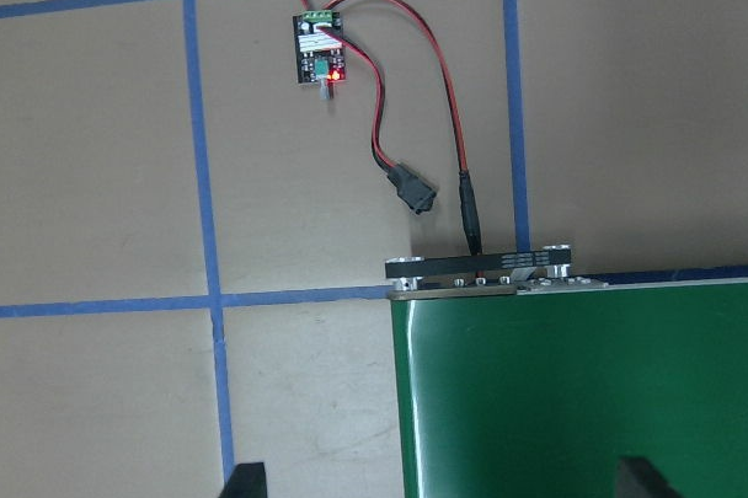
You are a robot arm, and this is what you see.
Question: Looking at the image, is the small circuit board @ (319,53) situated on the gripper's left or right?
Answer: left

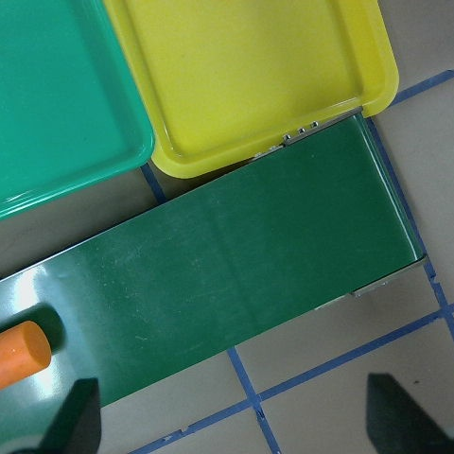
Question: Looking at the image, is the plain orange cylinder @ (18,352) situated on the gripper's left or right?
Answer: left

